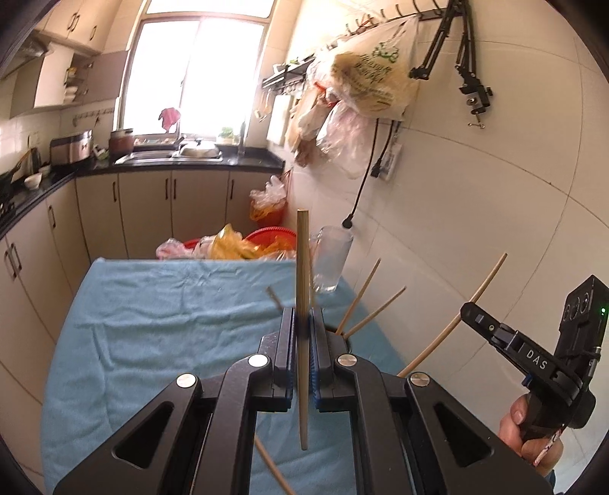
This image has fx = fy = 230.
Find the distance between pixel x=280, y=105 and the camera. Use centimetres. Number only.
140.1
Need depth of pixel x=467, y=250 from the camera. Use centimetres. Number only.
41.0
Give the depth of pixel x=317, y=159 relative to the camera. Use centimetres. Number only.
101.4
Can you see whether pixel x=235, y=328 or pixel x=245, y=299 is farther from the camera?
pixel x=245, y=299
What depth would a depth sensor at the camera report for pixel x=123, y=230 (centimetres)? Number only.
121.8
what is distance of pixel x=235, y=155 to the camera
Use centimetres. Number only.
157.0
